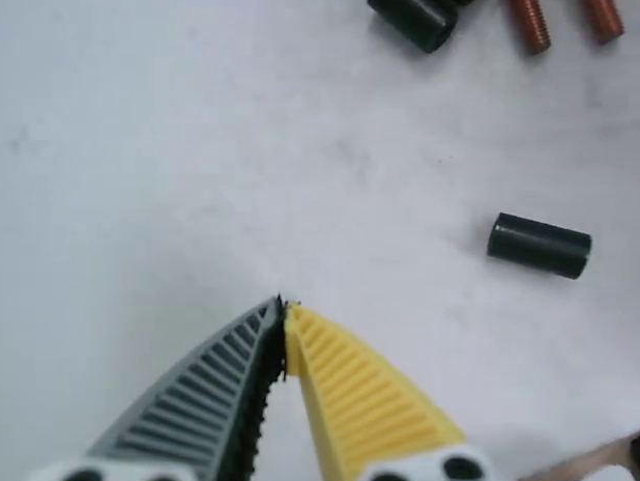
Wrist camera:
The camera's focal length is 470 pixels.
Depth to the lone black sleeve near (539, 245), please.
approximately 174 mm

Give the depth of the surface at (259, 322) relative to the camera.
approximately 118 mm

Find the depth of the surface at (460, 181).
approximately 195 mm

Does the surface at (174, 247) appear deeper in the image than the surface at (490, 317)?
yes

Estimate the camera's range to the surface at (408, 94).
approximately 198 mm

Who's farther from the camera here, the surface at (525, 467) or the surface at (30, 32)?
the surface at (30, 32)

